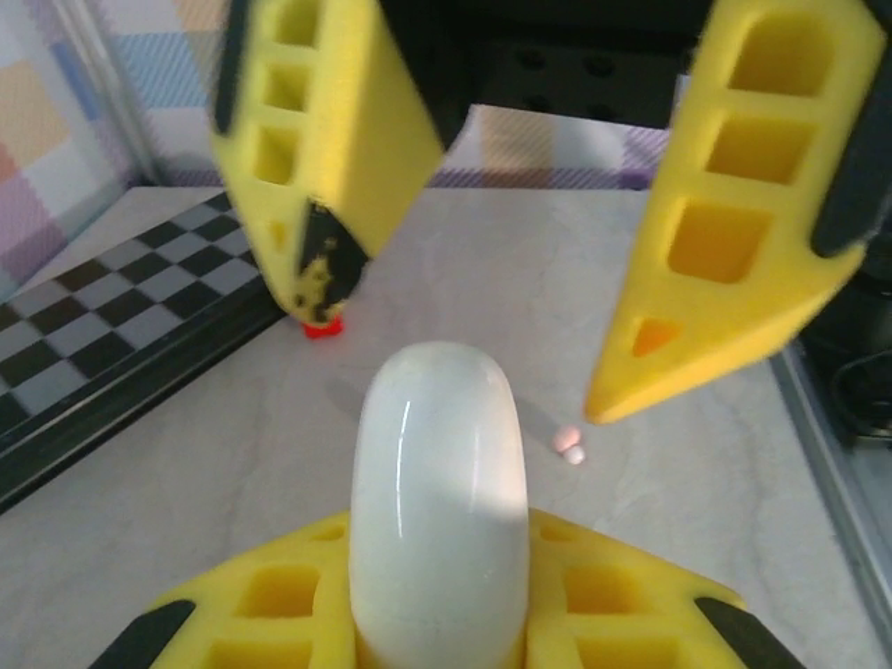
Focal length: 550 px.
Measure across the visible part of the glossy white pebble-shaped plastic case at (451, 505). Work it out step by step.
True span ≈ 1.9 cm
Edges: (351, 505), (526, 505)
Span in pixels = 526 - 351 = 175 px
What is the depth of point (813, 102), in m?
0.065
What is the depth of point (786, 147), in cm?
6.9
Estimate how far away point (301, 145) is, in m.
0.093
